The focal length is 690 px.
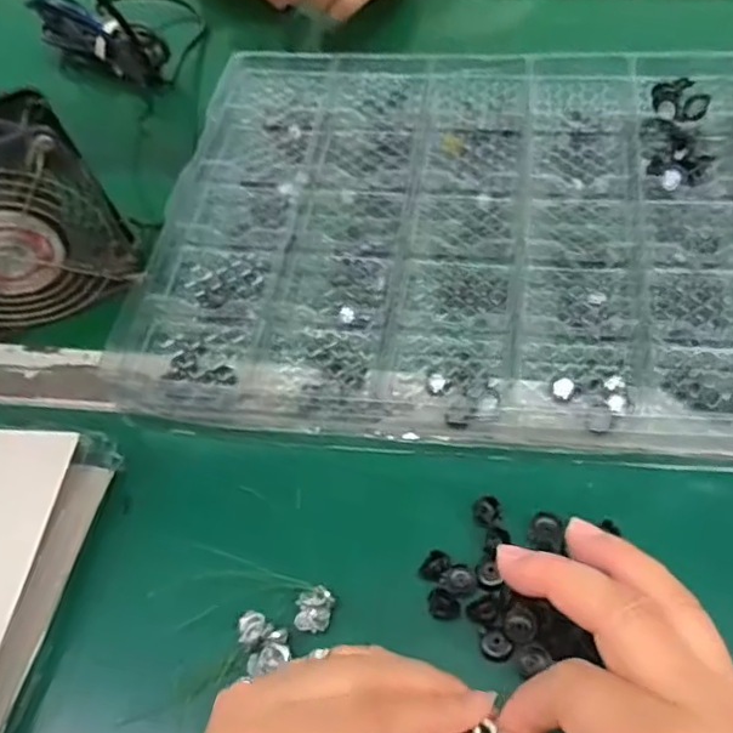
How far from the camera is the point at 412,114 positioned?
1.720 ft

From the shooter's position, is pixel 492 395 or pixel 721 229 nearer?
pixel 492 395

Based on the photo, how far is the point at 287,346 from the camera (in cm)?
40.8

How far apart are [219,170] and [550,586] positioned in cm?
39.5

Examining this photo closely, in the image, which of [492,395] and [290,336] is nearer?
[492,395]

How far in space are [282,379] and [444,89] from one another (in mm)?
263

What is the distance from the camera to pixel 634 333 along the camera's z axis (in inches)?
15.02

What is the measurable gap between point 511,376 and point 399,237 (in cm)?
13.1

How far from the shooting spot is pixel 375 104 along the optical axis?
0.541 meters

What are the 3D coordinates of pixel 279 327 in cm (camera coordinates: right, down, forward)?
(-4.8, -1.9, 41.8)

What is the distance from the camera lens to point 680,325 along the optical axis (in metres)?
0.381

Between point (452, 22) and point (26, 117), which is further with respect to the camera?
point (452, 22)

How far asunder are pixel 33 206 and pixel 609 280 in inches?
12.94

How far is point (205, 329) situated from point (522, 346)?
0.184 m

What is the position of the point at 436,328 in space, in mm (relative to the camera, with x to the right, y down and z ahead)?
(42, -19, 403)

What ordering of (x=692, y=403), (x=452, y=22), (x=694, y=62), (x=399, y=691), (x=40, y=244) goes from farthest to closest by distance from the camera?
(x=452, y=22) > (x=694, y=62) > (x=40, y=244) > (x=692, y=403) > (x=399, y=691)

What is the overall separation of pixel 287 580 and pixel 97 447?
122mm

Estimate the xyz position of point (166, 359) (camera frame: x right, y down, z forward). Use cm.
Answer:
(-11.2, 0.0, 41.8)

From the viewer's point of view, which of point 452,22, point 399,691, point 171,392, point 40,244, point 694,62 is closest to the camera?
point 399,691

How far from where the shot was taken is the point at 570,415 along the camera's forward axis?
1.185 feet

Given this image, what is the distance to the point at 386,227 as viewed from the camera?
462mm

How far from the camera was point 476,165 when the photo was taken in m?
0.489

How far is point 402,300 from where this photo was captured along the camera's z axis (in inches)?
16.55
